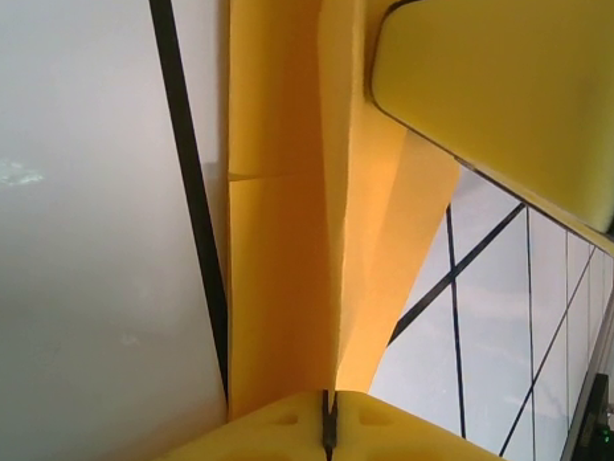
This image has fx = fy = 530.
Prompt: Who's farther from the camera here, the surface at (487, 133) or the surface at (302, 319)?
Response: the surface at (302, 319)

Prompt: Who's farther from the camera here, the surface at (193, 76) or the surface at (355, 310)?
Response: the surface at (355, 310)

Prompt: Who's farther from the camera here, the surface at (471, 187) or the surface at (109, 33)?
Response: the surface at (471, 187)

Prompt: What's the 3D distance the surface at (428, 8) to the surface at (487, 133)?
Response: 0.8 in

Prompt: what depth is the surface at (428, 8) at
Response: 2.9 in

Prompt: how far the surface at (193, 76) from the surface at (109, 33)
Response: 0.6 in

